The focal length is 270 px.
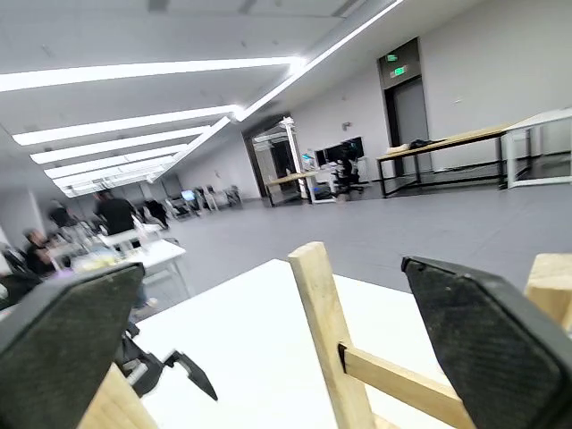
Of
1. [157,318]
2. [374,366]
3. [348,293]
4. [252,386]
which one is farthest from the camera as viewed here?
[157,318]

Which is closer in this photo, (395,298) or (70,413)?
(70,413)

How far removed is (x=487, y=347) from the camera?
60 mm

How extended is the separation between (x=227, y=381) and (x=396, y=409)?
26.4cm

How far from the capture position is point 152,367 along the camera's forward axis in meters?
0.320

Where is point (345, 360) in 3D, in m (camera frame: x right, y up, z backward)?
(0.046, -0.087, -0.194)

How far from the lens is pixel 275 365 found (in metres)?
0.447

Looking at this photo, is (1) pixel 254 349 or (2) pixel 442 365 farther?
(1) pixel 254 349

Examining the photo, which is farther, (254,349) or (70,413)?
(254,349)

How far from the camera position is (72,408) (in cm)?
6.5

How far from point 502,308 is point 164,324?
0.795 metres

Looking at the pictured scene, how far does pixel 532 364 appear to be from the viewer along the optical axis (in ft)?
0.160

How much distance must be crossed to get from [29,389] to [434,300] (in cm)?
10.0

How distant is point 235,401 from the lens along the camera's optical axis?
0.404 metres

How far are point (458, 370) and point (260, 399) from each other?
0.386 metres

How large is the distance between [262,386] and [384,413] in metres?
0.181

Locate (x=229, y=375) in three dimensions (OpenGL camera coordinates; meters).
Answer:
(-0.088, -0.233, -0.463)

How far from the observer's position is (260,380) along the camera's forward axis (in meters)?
0.430

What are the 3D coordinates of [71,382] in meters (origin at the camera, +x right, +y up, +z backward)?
(-0.049, -0.033, -0.063)

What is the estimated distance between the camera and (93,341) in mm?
70

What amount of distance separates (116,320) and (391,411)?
345mm

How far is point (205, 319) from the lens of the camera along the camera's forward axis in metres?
0.685

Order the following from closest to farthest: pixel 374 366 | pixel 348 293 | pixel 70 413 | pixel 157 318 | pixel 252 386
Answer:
pixel 70 413, pixel 374 366, pixel 252 386, pixel 348 293, pixel 157 318
